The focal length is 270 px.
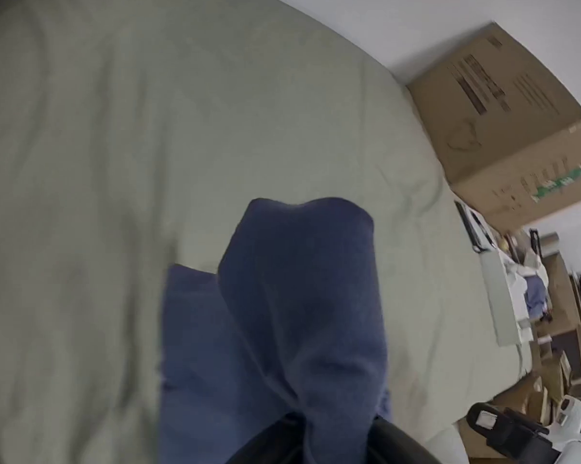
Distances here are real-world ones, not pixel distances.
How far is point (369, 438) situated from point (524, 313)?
0.925 metres

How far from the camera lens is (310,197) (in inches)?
14.31

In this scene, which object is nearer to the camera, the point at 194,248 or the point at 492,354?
the point at 194,248

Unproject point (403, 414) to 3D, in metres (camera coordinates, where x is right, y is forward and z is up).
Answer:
(0.146, 0.284, -0.241)

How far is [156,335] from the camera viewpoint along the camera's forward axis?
7.80 inches

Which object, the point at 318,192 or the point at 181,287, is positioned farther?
the point at 318,192

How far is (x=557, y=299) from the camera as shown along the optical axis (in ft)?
3.226

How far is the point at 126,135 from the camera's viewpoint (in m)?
0.261

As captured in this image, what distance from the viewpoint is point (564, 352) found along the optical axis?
99.3 cm

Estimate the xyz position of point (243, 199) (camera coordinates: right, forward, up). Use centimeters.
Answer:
(-5.3, 30.6, 3.7)

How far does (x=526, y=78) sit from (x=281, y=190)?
2.878 feet

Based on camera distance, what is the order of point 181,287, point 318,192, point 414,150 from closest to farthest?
point 181,287
point 318,192
point 414,150

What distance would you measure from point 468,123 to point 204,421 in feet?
3.252

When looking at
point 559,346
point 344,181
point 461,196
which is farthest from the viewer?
point 559,346

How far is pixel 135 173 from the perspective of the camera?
0.822 ft

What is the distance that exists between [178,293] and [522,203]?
1.080 m

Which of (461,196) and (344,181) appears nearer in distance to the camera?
(344,181)

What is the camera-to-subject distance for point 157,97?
0.304 m

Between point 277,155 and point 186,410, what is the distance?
313 mm

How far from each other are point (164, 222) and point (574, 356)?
2.202 m

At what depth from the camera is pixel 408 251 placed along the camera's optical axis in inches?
17.35

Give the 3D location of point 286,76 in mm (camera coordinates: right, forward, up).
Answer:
(-18, 481, 300)

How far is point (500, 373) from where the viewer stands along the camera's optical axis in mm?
493
